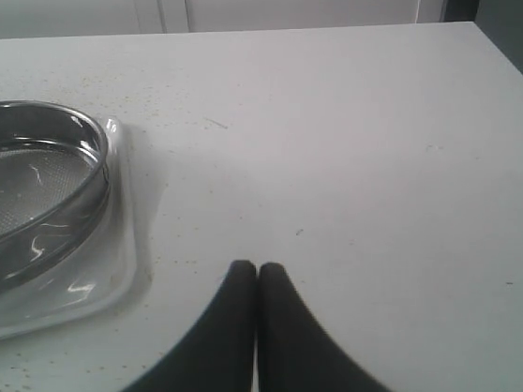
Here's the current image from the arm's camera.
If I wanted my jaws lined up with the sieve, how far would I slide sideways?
19.5cm to the left.
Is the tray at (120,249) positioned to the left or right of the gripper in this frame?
Left.
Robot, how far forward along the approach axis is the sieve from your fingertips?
About 27.1cm.
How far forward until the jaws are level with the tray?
About 20.6cm.
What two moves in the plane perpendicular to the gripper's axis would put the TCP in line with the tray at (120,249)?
10.0cm to the left, 10.2cm down.
